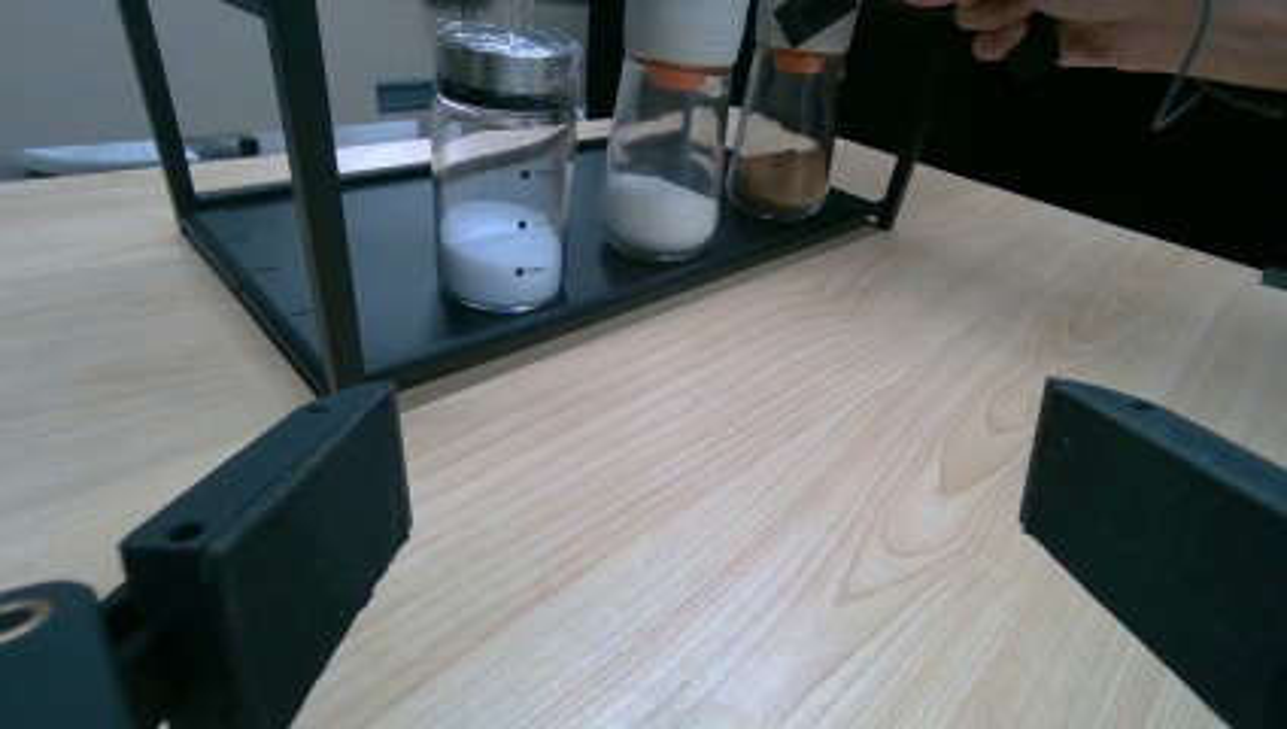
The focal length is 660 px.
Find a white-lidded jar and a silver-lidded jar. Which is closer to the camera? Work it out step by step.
White-lidded jar: pixel (663, 174), depth ≈ 39.6 cm
Silver-lidded jar: pixel (502, 113), depth ≈ 29.6 cm
Compare the depths: 29.6 < 39.6
Closer: silver-lidded jar
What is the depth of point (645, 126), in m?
0.385
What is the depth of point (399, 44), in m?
1.698
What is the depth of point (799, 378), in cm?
35.5
